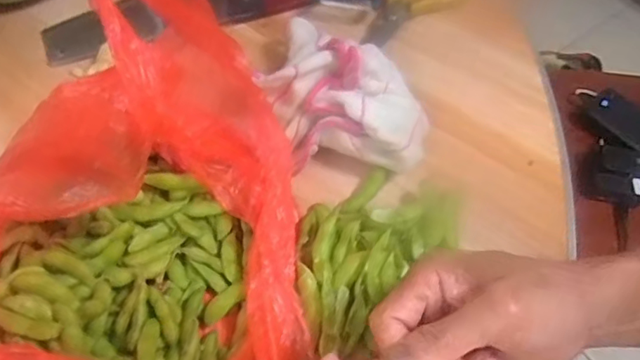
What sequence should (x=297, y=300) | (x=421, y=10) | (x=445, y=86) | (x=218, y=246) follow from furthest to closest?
(x=421, y=10)
(x=445, y=86)
(x=218, y=246)
(x=297, y=300)

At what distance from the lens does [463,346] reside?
268 mm

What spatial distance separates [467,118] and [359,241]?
0.154 meters

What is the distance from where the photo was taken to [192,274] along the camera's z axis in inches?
15.75

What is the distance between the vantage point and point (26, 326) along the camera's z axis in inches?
13.30

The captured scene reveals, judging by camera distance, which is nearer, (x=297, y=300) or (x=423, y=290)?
(x=423, y=290)

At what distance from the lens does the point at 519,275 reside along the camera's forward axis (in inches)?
11.16

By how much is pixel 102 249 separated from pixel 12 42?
0.292 m

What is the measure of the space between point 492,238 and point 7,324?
1.095ft

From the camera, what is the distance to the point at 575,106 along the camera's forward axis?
2.804 feet

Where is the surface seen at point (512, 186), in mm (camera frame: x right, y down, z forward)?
(151, 6, 437)

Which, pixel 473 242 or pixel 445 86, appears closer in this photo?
pixel 473 242

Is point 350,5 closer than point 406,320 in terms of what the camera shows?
No

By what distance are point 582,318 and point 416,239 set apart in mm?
138

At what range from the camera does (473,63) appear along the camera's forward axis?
50.5 cm

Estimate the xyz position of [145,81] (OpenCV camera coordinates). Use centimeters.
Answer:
(-8.4, -4.6, 27.1)

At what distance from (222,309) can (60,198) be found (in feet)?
0.434

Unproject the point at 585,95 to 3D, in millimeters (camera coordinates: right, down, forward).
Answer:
(404, -127, 861)

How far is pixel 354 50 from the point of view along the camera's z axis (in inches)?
16.65

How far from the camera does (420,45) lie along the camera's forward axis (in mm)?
515

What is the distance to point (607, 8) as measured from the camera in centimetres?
145.0

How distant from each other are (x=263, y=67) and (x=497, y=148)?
223 millimetres

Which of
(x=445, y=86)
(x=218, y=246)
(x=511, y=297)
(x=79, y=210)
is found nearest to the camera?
(x=511, y=297)
